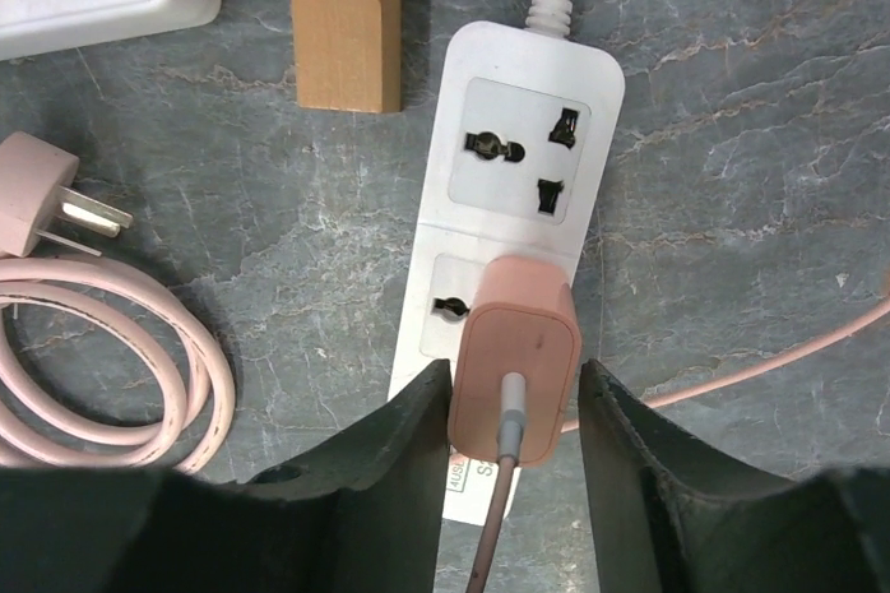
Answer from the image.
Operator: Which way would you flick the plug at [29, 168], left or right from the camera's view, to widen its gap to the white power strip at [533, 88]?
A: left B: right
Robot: A
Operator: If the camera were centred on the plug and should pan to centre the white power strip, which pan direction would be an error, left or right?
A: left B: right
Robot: A
